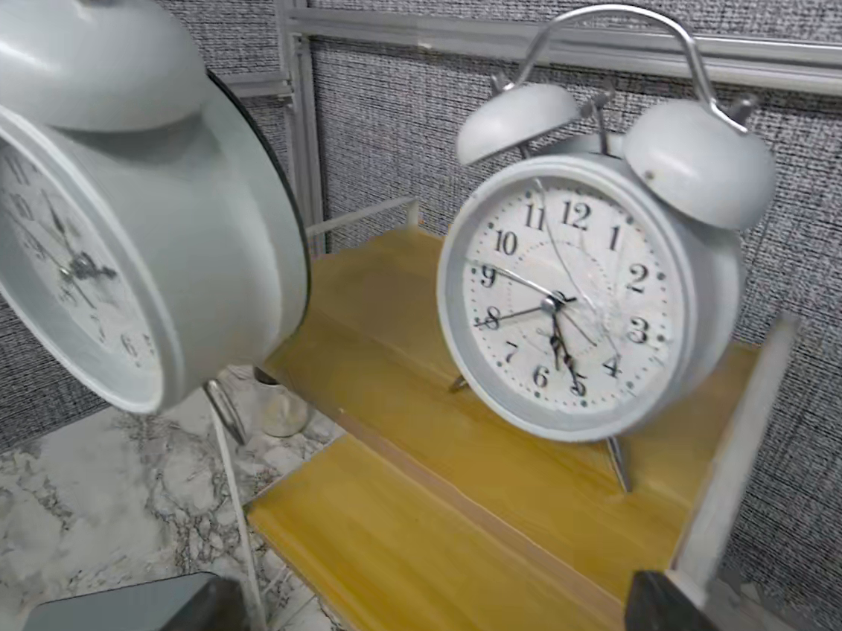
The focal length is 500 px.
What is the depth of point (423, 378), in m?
0.274
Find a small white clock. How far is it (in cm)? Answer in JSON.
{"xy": [590, 260], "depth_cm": 16.6}
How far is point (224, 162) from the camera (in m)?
0.148
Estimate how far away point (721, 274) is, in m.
0.161
